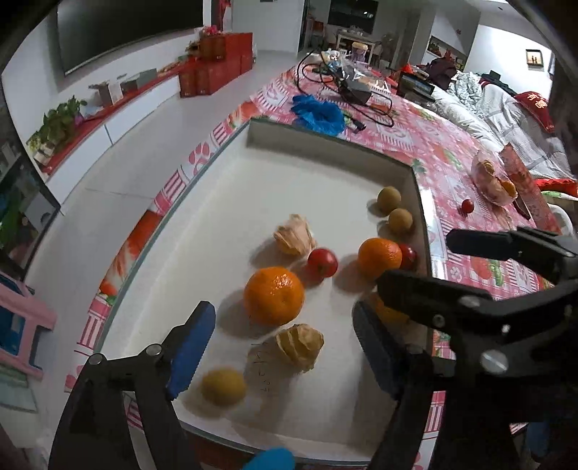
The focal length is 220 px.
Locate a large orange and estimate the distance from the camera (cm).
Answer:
(274, 295), 12.5 cm

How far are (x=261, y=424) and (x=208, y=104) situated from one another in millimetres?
1979

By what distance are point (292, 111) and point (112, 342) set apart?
394 millimetres

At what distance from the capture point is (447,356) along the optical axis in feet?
0.459

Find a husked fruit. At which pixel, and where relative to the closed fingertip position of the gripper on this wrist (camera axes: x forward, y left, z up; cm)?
(300, 345), offset (-1.4, -1.0, -2.1)

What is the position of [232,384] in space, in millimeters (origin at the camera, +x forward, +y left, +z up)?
(112, 30, -82)

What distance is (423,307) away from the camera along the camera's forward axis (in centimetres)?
6.5

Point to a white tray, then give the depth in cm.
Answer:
(289, 174), 23.4 cm

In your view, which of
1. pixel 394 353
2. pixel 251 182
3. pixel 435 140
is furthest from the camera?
pixel 435 140

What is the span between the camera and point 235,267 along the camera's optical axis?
0.556ft

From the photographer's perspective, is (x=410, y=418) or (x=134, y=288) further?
(x=134, y=288)

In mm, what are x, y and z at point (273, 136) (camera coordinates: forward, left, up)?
(246, 12, 133)

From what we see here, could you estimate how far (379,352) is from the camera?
7.8 cm

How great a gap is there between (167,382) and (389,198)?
0.749 ft

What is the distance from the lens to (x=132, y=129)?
121.5cm

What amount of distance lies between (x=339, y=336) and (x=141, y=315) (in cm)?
14.7

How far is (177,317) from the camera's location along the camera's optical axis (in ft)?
0.469

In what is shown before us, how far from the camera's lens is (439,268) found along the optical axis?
7.44 inches

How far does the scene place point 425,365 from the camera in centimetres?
6.1

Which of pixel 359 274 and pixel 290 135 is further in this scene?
pixel 290 135

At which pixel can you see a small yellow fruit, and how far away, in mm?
(223, 386), 109 mm
